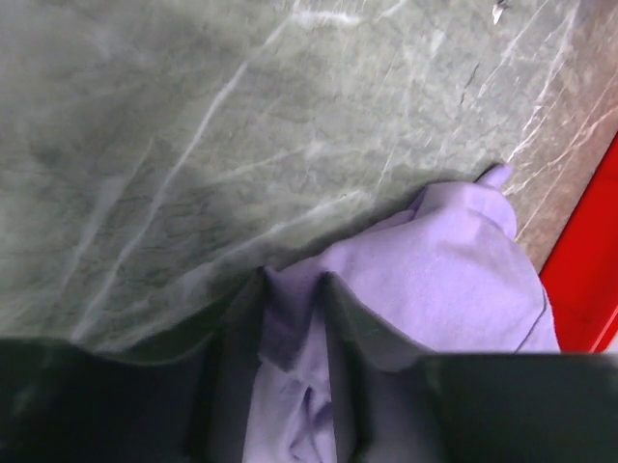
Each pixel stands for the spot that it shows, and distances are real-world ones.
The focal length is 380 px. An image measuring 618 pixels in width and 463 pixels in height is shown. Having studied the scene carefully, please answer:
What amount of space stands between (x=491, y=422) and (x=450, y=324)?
148 mm

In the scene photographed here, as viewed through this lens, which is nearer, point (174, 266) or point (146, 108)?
point (146, 108)

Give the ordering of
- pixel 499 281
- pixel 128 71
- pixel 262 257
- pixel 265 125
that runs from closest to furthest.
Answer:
pixel 128 71 → pixel 265 125 → pixel 262 257 → pixel 499 281

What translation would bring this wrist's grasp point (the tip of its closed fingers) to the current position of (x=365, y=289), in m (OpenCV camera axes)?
(0.029, 0.005, 0.003)

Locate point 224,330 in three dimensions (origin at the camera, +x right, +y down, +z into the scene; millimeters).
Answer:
(-19, 22, 87)

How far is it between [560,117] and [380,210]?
0.197 meters

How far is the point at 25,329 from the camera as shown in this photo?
0.341ft

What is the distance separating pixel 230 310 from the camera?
10.1 centimetres

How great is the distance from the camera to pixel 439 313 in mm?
165

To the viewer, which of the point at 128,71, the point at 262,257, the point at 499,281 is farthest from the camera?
the point at 499,281

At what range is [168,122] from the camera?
0.105 metres

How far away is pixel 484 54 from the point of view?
18.6 cm

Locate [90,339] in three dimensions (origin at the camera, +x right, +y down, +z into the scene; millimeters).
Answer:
(-68, 33, 117)

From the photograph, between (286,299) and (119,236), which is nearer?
(119,236)

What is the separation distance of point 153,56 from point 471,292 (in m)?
0.156

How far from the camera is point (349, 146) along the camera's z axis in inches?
6.04

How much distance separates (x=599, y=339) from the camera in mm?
377

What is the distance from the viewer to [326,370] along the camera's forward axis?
14.6 centimetres

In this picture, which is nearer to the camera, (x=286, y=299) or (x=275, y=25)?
(x=275, y=25)

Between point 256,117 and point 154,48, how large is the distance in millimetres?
36

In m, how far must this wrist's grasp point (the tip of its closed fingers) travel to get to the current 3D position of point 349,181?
0.048

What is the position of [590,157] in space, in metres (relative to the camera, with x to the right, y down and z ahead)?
(0.282, -0.076, 0.373)

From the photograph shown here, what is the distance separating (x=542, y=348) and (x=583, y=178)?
0.928 feet

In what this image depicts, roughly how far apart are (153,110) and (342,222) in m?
0.094

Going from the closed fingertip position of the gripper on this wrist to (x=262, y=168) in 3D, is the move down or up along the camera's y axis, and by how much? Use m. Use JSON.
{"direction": "up", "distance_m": 0.040}

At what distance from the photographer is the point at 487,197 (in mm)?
210

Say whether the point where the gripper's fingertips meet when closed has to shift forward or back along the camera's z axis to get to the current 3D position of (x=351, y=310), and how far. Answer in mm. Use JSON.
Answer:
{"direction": "back", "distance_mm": 48}
